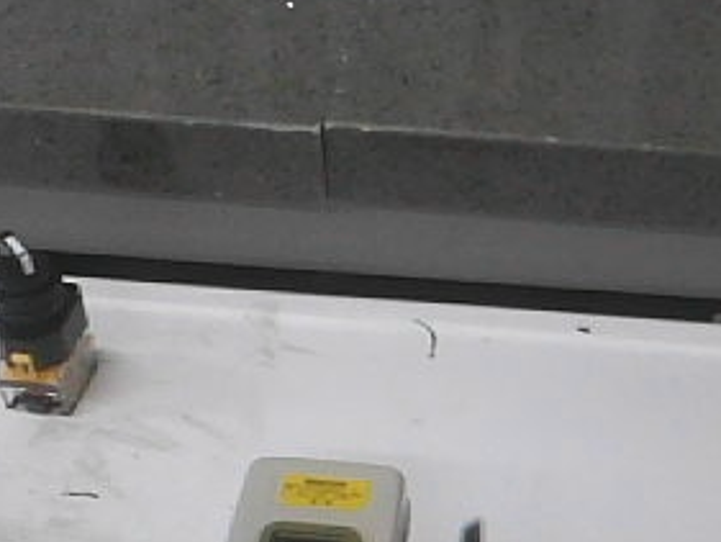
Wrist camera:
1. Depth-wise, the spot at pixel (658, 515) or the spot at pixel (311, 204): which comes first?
spot at pixel (658, 515)
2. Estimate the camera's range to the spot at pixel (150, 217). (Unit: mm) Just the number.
573
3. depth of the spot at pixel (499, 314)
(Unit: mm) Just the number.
561
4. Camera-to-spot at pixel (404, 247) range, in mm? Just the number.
562
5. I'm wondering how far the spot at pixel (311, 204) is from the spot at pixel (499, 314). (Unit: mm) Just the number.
97
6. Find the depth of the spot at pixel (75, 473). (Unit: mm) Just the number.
495
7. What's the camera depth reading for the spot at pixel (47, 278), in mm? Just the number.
496
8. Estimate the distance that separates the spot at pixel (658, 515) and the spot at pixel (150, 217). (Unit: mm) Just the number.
260
